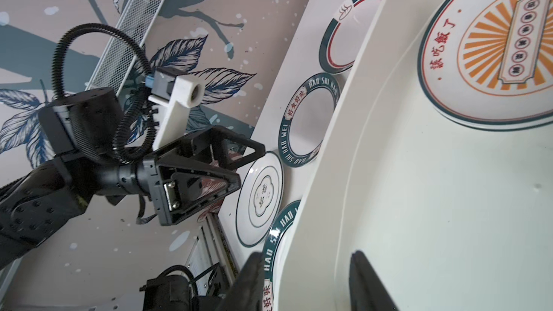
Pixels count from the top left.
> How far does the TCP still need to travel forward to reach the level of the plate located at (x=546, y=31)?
6.5 inches.
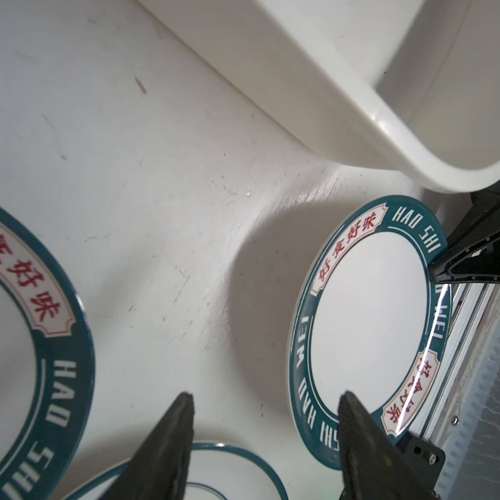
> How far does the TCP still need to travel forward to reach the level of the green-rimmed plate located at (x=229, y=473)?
1.6 inches.
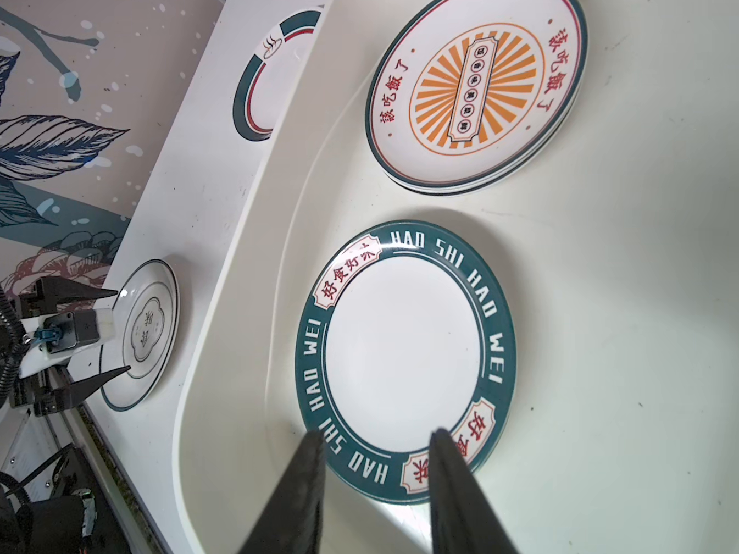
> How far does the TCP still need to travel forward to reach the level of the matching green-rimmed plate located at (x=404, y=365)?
5.6 inches.
